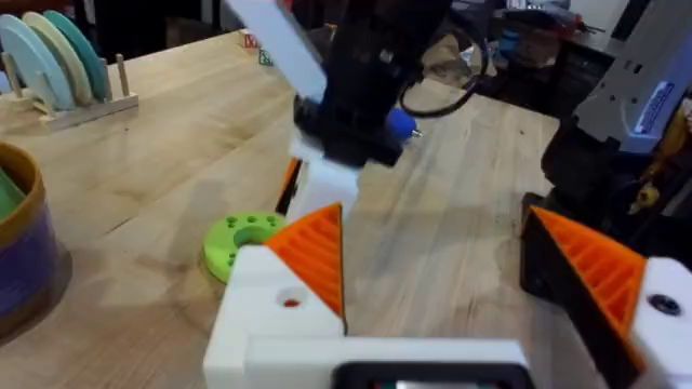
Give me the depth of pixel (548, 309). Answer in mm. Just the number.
395
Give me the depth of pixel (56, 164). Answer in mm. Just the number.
437
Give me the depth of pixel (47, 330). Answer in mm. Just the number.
286
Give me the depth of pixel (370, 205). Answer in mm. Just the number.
483
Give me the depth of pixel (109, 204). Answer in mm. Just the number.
401
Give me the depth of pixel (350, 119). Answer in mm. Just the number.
245
